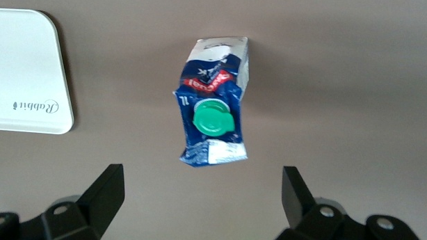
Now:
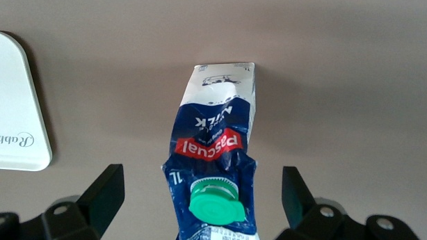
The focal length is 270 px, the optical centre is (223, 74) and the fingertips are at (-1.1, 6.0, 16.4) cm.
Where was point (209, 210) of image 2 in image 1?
[207, 122]
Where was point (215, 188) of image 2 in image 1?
[212, 106]
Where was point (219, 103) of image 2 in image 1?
[216, 59]
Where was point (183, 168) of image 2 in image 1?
[189, 93]
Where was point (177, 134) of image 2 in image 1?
[185, 76]
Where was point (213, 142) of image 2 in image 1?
[211, 81]
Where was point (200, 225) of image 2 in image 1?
[201, 137]
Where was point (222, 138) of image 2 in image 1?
[218, 76]
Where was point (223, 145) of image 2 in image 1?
[219, 80]
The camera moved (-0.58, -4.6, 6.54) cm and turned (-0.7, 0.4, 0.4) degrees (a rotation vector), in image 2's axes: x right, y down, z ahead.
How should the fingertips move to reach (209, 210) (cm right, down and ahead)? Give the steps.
Match in image 1: (207, 122)
Lens distortion: small
Without the rotation = (207, 122) rotated by (0.7, -0.4, -0.4) degrees = (205, 119)
Disparity in y = 119 - 210 = -91 px
Pixels from centre = 119 - 74 = 45 px
Depth = (focal length * move down - pixels from centre * move ahead) / disparity = (270 * (-4.6) - 45 * 6.54) / (-91) = (-1242 - 294.3) / (-91) = -1536.3 / (-91) = 16.9 cm
Right of the camera = (x - centre x) * depth / focal length = (209 - 223) * 16.9 / 270 = -0.9 cm
Down from the camera = (y - centre y) * depth / focal length = (210 - 74) * 16.9 / 270 = 8.5 cm
From the fingertips = (right, down, depth) - fingertips = (-0.9, 8.5, 16.9) - (-1.1, 6.0, 16.4) = (0.2, 2.5, 0.5) cm
Between the fingers? no
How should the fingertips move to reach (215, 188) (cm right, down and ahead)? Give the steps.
Match in image 1: (212, 106)
Lens distortion: small
Without the rotation = (212, 106) rotated by (0.7, -0.4, -0.4) degrees = (210, 103)
Disparity in y = 103 - 188 = -85 px
Pixels from centre = 103 - 74 = 29 px
Depth = (focal length * move down - pixels from centre * move ahead) / disparity = (270 * (-4.6) - 29 * 6.54) / (-85) = (-1242 - 189.66) / (-85) = -1431.66 / (-85) = 16.8 cm
Right of the camera = (x - centre x) * depth / focal length = (215 - 223) * 16.8 / 270 = -0.5 cm
Down from the camera = (y - centre y) * depth / focal length = (188 - 74) * 16.8 / 270 = 7.1 cm
From the fingertips = (right, down, depth) - fingertips = (-0.5, 7.1, 16.8) - (-1.1, 6.0, 16.4) = (0.6, 1.1, 0.4) cm
Between the fingers? maybe
